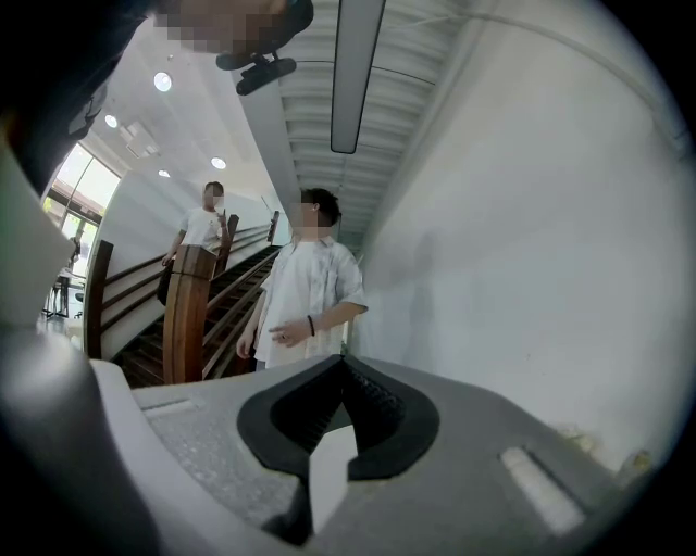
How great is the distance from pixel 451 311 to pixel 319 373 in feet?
2.42

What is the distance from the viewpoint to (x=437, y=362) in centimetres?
65.3

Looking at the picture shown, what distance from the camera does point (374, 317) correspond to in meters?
1.87

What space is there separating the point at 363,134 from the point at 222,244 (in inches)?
123.37

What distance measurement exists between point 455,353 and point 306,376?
2.396ft

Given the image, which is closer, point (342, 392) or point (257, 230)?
point (342, 392)

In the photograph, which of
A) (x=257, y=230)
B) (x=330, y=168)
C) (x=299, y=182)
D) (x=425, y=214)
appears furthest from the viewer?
(x=257, y=230)

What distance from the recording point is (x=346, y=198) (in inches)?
84.47

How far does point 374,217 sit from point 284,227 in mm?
2803

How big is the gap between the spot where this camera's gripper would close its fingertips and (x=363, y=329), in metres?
2.40

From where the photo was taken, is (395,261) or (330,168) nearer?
(395,261)

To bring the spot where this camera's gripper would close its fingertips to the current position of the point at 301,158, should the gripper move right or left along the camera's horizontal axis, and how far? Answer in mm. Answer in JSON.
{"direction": "left", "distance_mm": 445}

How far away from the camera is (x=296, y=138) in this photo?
125.2cm

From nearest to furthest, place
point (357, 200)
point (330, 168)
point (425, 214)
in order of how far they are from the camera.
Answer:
point (425, 214)
point (330, 168)
point (357, 200)

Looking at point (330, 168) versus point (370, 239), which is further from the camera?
point (370, 239)

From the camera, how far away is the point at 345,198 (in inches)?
84.58

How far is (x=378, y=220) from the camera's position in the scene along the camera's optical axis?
2.12 metres

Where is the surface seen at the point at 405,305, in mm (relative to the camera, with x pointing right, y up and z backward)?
(433, -220, -1111)

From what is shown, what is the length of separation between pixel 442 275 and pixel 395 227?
876 millimetres

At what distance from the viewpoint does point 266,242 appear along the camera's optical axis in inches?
167.33

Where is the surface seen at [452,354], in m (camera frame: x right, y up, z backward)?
(0.451, -0.332, -0.566)

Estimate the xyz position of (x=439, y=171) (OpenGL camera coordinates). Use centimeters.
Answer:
(53.9, 58.6, -75.2)

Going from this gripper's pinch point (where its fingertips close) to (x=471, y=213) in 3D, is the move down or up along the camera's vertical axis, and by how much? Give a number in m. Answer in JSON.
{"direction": "up", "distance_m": 0.303}

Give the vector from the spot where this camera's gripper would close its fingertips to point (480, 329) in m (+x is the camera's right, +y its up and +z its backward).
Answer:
(0.480, -0.138, -0.350)

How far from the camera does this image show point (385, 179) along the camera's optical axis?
67.27 inches

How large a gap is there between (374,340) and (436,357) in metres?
1.14

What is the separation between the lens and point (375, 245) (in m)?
2.16
